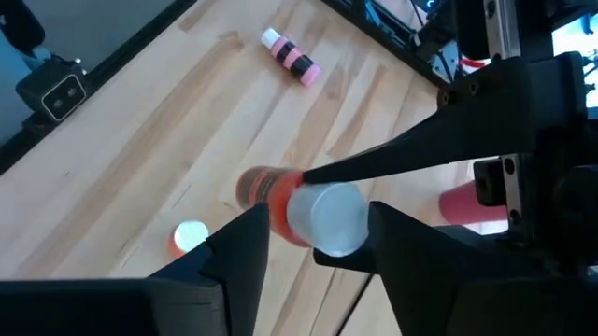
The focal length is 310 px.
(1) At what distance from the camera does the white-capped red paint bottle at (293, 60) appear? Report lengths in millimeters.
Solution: 449
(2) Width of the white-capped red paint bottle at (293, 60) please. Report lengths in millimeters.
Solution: 34
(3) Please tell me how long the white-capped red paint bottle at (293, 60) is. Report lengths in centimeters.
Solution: 10.3
